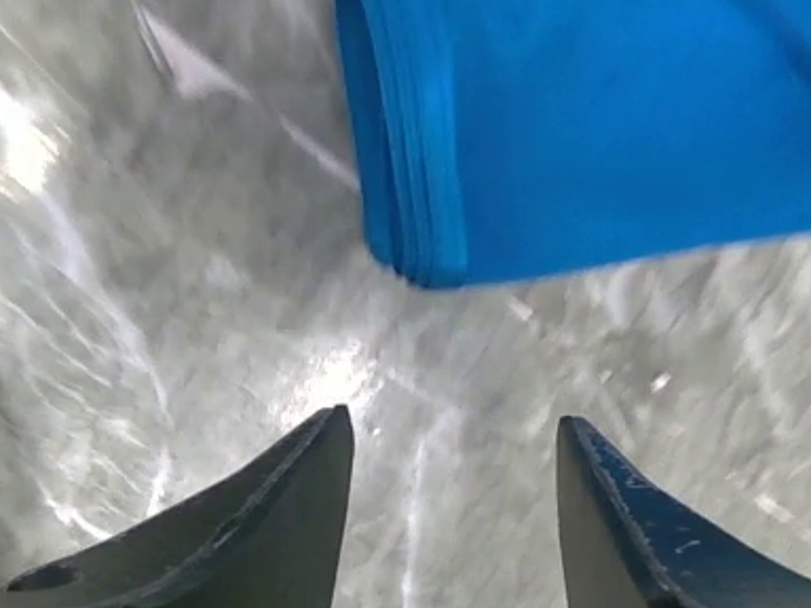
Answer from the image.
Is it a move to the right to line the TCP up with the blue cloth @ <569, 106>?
Yep.

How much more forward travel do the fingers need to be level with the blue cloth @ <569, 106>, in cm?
Approx. 8.8 centimeters.

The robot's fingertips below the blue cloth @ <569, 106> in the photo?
Yep.

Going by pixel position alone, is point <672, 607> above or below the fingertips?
Below.

